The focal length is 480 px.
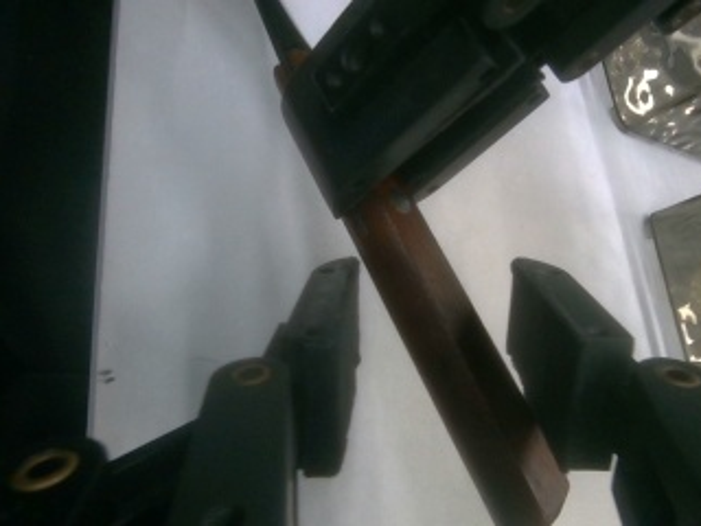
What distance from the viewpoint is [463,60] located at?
0.212 ft

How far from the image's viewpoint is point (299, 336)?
69 millimetres

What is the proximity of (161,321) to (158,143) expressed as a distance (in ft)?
0.15

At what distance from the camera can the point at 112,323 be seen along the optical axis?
108 mm

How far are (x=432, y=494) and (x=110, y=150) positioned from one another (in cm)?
12.3

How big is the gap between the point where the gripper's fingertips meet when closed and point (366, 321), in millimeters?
32

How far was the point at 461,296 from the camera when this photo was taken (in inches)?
3.44

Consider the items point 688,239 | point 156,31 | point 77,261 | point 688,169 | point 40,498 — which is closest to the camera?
point 40,498

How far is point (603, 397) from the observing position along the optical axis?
6.5cm

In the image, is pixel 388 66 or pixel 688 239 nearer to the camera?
pixel 388 66

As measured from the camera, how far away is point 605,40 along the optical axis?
0.08m

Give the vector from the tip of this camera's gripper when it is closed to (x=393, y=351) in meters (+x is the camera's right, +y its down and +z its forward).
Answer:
(-0.006, 0.020, 0.029)

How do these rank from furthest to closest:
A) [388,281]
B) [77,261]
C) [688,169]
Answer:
1. [688,169]
2. [77,261]
3. [388,281]

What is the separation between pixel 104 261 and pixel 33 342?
0.02 meters

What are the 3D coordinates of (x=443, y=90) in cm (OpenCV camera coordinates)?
(1.3, -2.5, 6.7)

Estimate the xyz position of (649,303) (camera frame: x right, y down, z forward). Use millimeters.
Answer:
(146, 20, 219)

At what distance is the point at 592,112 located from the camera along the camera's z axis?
0.24 meters

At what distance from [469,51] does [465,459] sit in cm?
6.6

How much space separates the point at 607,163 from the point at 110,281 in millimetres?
233

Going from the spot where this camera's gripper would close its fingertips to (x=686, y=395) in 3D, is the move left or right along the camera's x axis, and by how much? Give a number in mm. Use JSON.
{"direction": "right", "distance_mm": 24}

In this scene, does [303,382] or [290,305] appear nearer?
[303,382]

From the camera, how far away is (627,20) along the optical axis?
0.08 meters

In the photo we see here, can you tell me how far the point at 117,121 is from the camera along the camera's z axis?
12.1 centimetres

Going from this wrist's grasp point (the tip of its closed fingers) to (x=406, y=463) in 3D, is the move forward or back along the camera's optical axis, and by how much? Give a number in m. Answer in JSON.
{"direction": "forward", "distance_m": 0.020}

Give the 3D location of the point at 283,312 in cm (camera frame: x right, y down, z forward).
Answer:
(-1.7, 1.3, 12.7)

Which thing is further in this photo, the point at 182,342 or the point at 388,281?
the point at 182,342

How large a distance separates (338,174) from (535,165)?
0.496 feet
